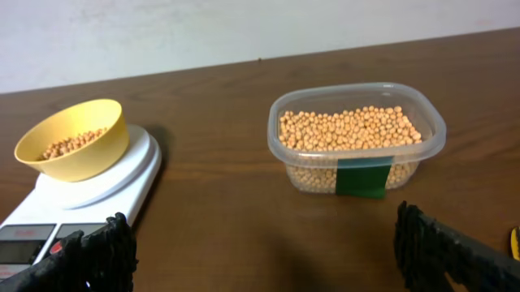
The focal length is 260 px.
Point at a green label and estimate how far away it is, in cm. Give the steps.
Position in the image: (360, 181)
Edges: (337, 174), (387, 178)
Span in the image = √((387 − 337)² + (178 − 174)²) = 50 px
Real span ≈ 4.7 cm
Distance from the camera = focal length × real span / span in the image = 260 × 4.7 / 50 = 24.4 cm
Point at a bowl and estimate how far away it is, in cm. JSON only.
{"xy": [94, 114], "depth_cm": 35.0}
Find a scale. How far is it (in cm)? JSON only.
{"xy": [63, 207], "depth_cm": 29.1}
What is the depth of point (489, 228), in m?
0.23
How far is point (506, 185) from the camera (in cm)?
25.8
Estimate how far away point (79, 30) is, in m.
0.56
